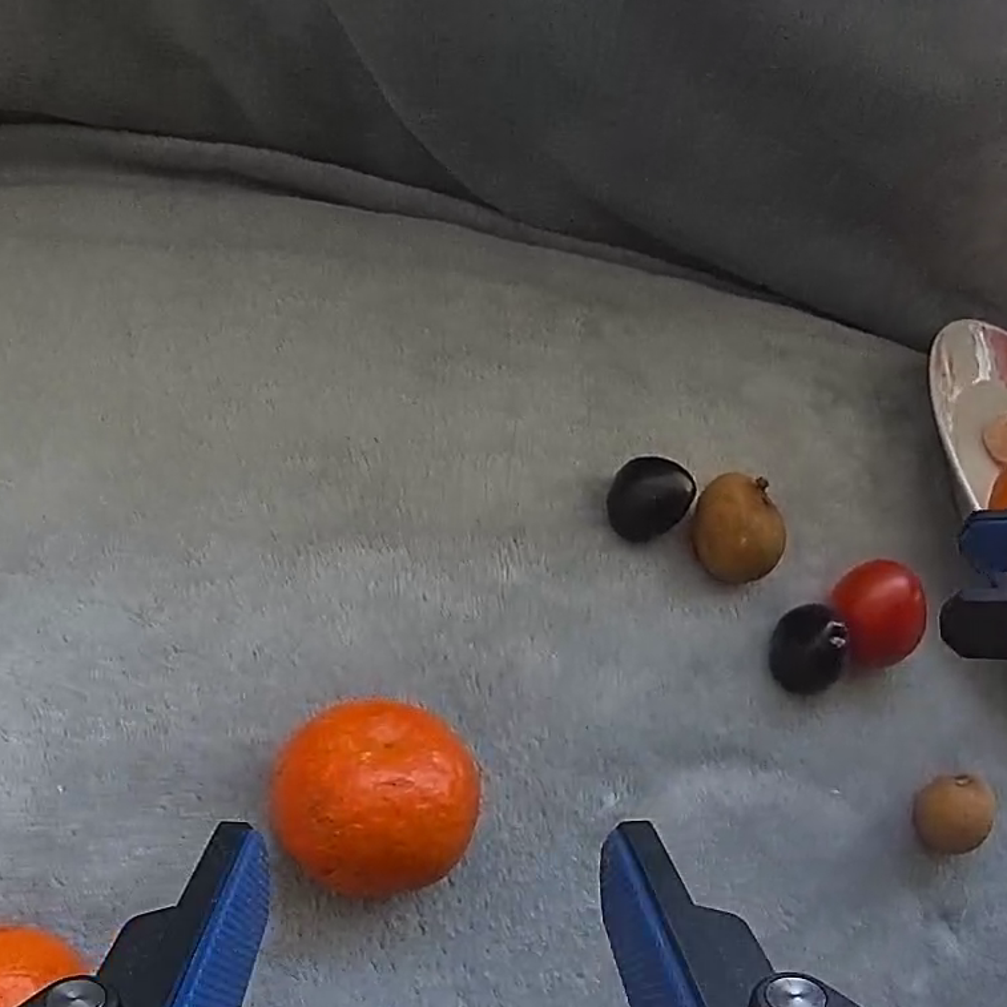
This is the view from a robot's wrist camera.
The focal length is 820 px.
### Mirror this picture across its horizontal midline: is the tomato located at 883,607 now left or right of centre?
right

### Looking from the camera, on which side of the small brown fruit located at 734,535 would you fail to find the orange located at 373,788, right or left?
right

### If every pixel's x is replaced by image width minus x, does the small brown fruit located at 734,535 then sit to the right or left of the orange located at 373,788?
left

